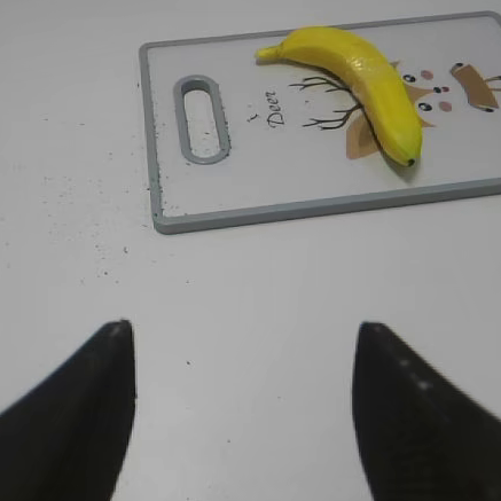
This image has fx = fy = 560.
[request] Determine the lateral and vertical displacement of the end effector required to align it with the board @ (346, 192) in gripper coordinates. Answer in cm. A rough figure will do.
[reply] 8 right, then 6 down
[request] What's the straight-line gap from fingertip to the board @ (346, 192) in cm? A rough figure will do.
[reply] 32
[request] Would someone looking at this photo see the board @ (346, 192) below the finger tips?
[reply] no
